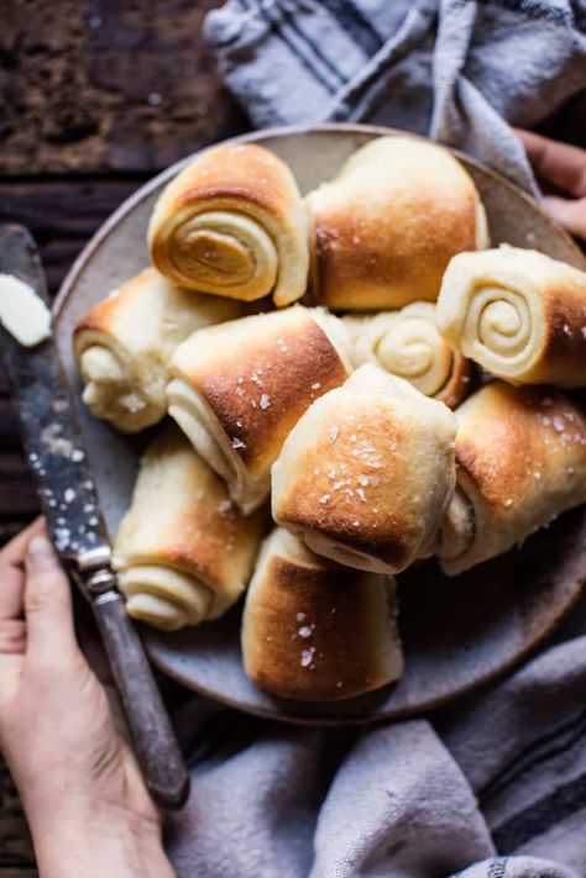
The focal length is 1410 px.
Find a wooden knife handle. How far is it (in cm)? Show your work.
Location: (141, 705)
Opposite edges: (106, 592), (178, 806)
Apparent size = √((178 − 106)² + (806 − 592)²) = 226 px
Physical size ≈ 9.8 cm
Depth = focal length × physical size / apparent size = 1410 × 9.8 / 226 = 61.1 cm
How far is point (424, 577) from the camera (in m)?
0.63
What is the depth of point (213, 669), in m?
0.62
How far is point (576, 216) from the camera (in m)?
0.64
